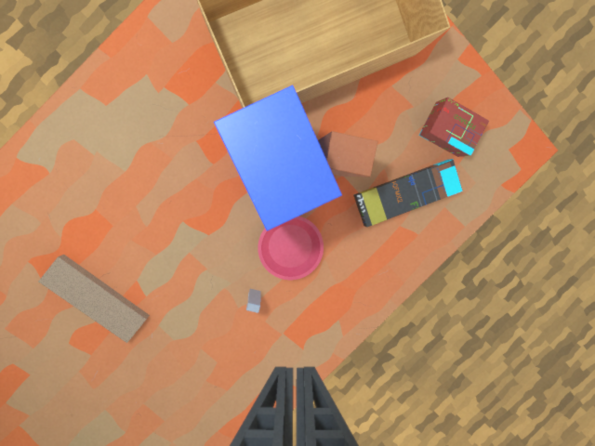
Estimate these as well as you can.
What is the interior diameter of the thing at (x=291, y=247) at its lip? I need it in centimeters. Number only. 8
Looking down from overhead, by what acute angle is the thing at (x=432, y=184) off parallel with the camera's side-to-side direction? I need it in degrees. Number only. 20
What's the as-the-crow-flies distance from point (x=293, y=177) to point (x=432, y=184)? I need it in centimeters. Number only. 27
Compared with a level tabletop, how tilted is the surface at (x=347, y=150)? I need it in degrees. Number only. 0
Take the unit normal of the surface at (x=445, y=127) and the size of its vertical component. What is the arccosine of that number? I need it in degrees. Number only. 0
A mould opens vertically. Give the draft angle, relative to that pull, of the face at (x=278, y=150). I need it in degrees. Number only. 90
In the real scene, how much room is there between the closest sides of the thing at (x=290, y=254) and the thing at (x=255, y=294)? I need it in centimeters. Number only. 3
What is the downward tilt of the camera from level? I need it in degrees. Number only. 81
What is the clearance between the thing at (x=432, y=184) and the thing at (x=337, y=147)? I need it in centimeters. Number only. 3
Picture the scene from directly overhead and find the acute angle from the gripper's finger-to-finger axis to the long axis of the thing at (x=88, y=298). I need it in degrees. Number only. 39
